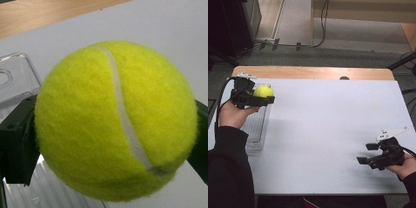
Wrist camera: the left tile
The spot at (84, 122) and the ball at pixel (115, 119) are 1.0 centimeters apart.
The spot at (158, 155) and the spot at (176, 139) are 0.8 centimeters apart.
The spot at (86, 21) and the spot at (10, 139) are 30.8 centimeters apart.
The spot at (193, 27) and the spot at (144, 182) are 39.6 centimeters apart.
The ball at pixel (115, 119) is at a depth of 6.1 centimeters.
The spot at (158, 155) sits 6.3 centimeters from the camera.
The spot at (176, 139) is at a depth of 6.6 centimeters.
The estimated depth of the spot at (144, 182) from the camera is 6.5 centimeters.
